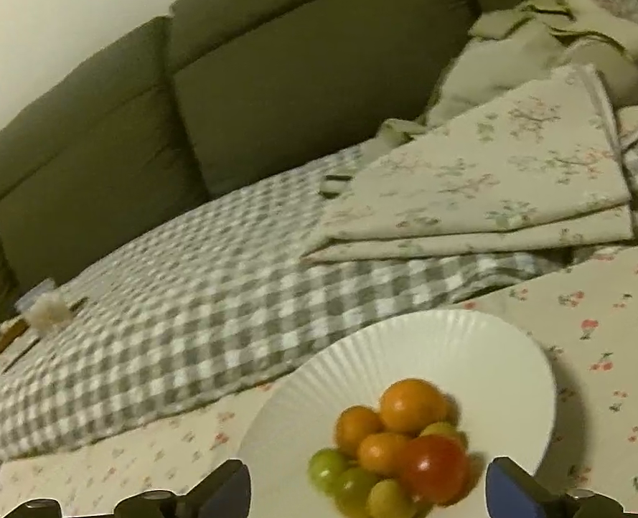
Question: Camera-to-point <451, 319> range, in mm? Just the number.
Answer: 360

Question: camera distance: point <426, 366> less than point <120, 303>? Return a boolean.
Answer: True

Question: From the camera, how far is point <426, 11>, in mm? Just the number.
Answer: 795

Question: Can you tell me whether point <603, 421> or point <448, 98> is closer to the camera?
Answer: point <603, 421>

